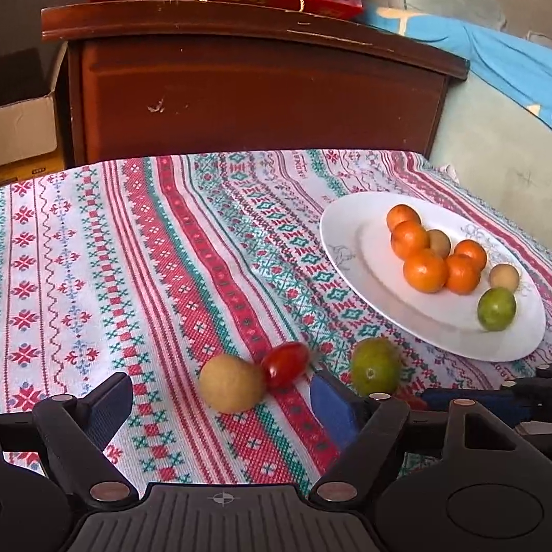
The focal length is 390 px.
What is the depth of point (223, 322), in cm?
21.9
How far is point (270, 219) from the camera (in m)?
0.301
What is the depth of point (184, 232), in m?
0.285
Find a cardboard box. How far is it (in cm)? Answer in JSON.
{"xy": [9, 131], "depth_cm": 37.2}
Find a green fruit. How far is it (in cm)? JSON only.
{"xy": [496, 307], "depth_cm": 21.3}
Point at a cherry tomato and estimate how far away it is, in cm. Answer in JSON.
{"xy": [285, 363], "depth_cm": 18.5}
